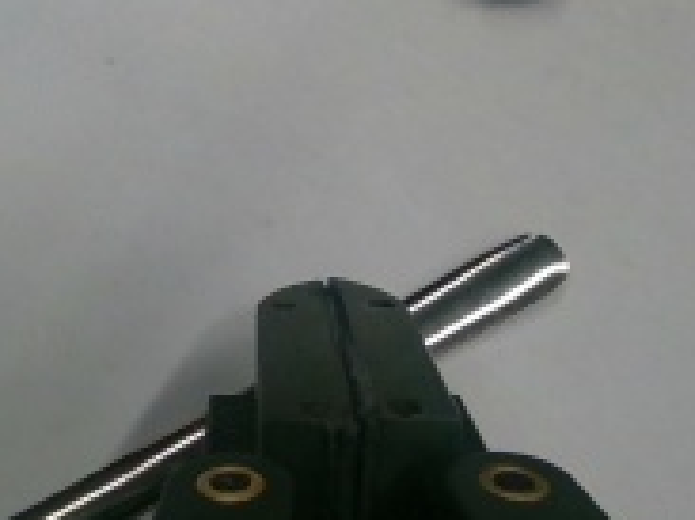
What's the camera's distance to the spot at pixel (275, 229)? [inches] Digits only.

4.8

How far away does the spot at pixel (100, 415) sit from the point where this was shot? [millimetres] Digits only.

103

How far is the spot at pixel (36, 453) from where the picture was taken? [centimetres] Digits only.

9.9

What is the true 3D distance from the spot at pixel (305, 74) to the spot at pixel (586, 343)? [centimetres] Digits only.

6.2

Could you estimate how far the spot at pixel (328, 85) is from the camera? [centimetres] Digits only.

13.9

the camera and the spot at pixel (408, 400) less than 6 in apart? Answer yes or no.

yes

